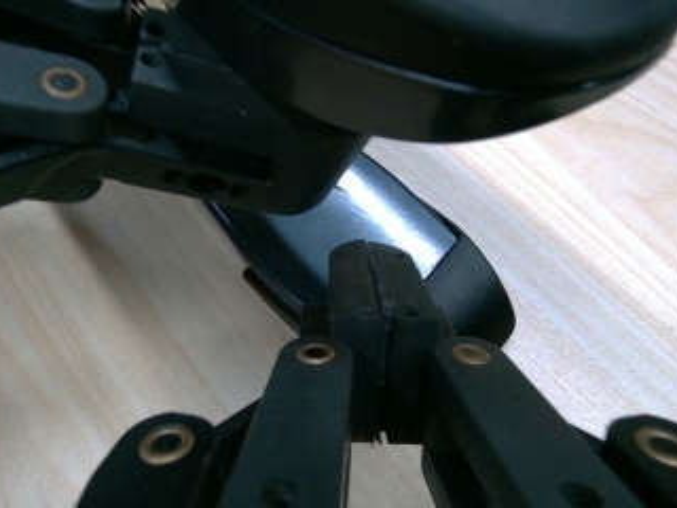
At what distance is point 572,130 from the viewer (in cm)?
15.5

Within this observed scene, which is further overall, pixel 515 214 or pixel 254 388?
pixel 515 214

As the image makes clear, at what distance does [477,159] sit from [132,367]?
0.121 m

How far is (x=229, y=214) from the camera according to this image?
4.96 inches

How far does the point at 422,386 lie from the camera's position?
0.247 feet

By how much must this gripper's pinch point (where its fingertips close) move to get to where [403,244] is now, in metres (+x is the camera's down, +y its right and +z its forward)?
(-0.009, 0.011, 0.008)

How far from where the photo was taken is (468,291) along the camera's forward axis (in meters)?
0.118

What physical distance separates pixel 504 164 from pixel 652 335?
64 millimetres

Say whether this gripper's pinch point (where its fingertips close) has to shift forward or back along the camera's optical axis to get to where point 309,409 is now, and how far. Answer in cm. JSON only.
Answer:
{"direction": "back", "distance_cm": 5.6}

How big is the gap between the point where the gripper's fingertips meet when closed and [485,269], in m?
0.033

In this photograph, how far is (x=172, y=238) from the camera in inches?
5.45

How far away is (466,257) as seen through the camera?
0.392 feet

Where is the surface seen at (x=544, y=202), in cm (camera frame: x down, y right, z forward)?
(-1.6, 6.3, 14.3)

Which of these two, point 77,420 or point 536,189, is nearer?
point 77,420

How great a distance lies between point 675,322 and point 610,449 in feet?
0.301

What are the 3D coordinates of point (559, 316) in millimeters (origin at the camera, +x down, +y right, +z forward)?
(17, 61, 128)

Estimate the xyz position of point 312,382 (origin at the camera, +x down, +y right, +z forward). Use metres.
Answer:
(0.017, -0.004, 0.062)

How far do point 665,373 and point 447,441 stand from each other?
8.7cm

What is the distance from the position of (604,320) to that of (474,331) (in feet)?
0.131

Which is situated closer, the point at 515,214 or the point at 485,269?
the point at 485,269

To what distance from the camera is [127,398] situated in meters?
0.119

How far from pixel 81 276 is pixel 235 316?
0.049 meters

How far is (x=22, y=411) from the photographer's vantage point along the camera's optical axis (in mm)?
117

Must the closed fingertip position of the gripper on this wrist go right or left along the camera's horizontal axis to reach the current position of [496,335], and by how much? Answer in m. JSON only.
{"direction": "right", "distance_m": 0.035}

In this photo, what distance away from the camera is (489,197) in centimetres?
14.4
